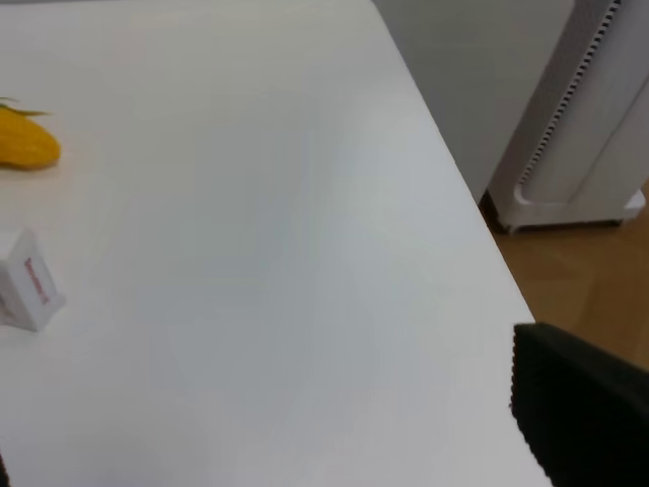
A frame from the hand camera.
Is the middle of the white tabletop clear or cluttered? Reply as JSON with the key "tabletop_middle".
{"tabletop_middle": "clear"}
What is the distance between the camera and the spot at pixel (x=573, y=41)? In metres, please. Roughly is fine.
Approximately 1.07 meters.
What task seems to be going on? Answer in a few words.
Tabletop object manipulation
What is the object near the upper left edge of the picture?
It is a yellow object that looks like a toy ear of corn or a similar vegetable, partly cut off by the edge.
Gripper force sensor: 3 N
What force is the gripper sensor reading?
The gripper force sensor reads 3 N.
Need depth of the white appliance at (x=588, y=123) from the camera. In metres, please. Roughly is fine.
Approximately 1.18 meters.
How far back from the spot at pixel (x=185, y=430) is the spot at pixel (x=7, y=70) along the optical axis? In metres, please. Roughly is fine.
Approximately 0.18 meters.
which is deeper the spot at pixel (x=251, y=79) or the spot at pixel (x=318, y=418)
The spot at pixel (x=251, y=79).
